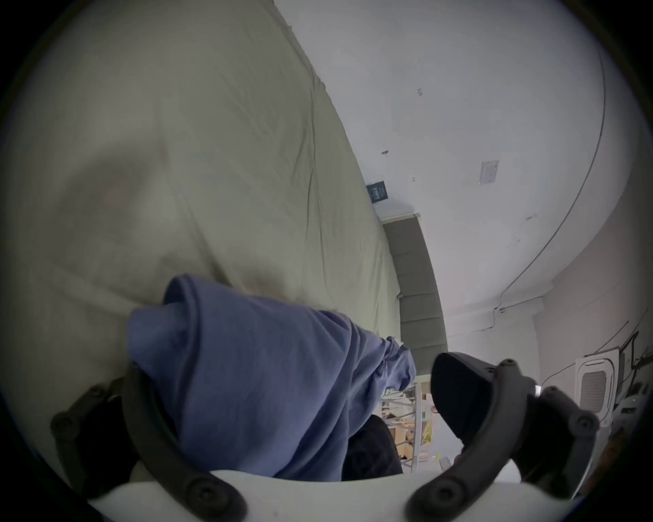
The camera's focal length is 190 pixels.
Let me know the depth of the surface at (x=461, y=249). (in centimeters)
189.6cm
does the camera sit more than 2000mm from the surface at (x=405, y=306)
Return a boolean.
False
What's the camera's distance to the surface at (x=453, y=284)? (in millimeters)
2686mm
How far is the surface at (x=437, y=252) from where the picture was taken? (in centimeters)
196.8cm
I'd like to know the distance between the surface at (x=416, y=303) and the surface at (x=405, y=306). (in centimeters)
6.8cm
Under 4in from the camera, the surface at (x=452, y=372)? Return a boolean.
True
